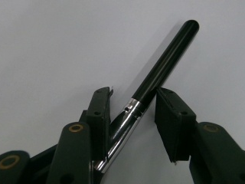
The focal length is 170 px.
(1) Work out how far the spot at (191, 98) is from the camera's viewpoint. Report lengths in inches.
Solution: 4.6 inches.
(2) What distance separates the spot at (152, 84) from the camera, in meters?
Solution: Maybe 0.094 meters.
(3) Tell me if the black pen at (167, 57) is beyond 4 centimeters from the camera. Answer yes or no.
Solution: yes
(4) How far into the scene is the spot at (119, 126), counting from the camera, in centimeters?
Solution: Maybe 8.8 centimeters.
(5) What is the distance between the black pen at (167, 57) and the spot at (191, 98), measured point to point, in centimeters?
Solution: Around 3.7 centimeters, point to point.
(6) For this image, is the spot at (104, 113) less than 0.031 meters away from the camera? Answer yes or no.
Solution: no
